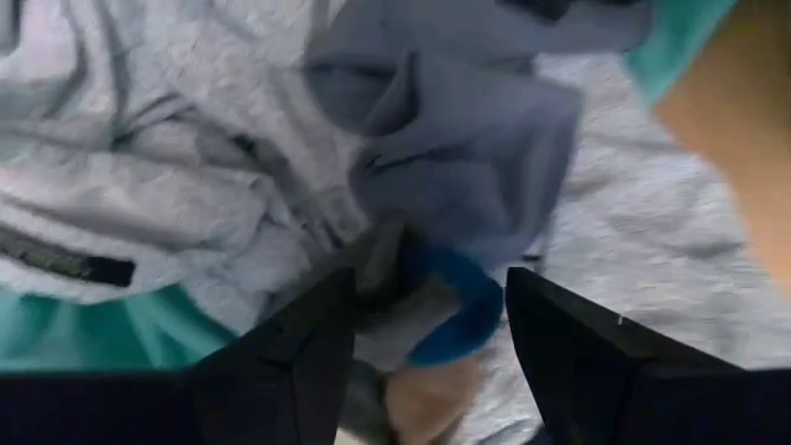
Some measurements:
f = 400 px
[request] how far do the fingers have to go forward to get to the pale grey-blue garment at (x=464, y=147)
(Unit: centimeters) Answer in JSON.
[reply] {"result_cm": 3.5}
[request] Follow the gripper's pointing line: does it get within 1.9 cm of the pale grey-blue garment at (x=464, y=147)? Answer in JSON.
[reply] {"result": false}
